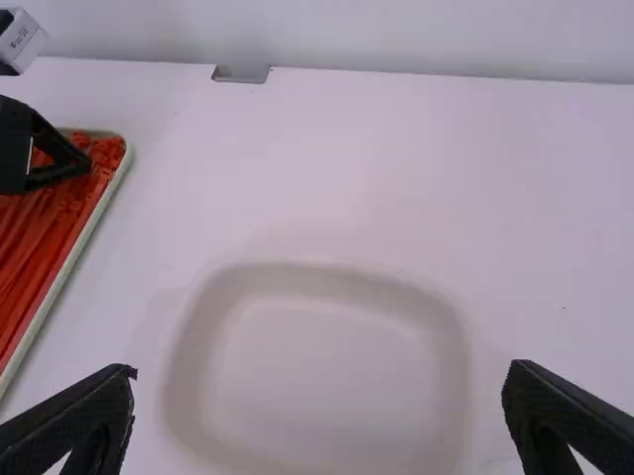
<question>Depth ordering question: the white dish located at (297, 272) in front of the worktop located at (416, 129) relative to the camera? Yes or no?</question>
<answer>Yes</answer>
<question>Depth ordering question: pixel (544, 148) in front of pixel (46, 348) relative to the camera? Yes or no?</question>
<answer>No</answer>
<question>Depth ordering question: pixel (78, 423) in front of pixel (451, 122) relative to the camera? Yes or no?</question>
<answer>Yes</answer>
